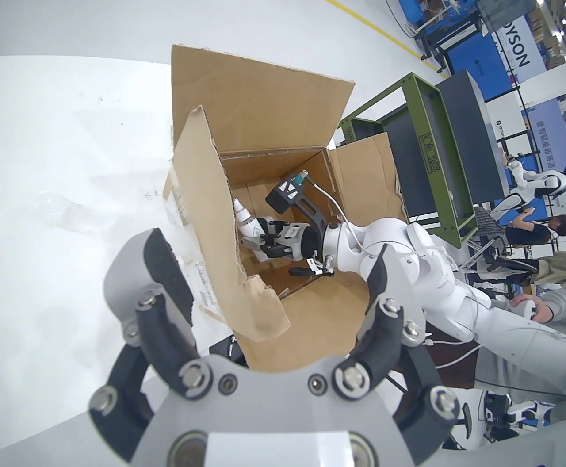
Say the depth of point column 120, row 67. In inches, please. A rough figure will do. About 15 in
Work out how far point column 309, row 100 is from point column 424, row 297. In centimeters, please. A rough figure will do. About 34 cm
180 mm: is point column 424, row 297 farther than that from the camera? Yes
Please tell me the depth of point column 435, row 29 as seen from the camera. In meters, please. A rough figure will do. About 3.39 m
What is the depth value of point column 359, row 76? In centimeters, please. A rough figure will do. About 209 cm
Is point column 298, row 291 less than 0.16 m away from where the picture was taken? No
